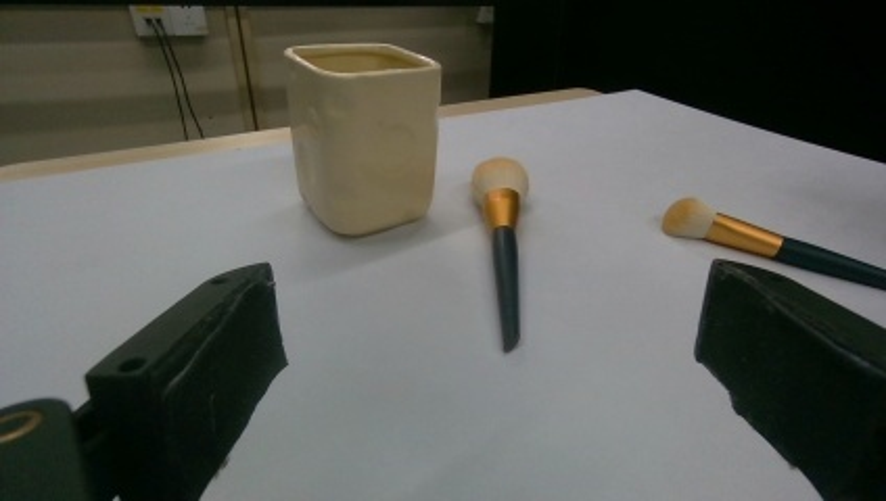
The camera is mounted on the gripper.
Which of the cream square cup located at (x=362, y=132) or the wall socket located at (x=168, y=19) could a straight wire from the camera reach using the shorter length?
The cream square cup.

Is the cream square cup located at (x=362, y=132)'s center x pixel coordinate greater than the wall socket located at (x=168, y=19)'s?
Yes.

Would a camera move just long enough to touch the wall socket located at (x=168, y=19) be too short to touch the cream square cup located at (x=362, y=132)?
No.

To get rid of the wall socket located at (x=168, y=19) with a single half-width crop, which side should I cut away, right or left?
Left.

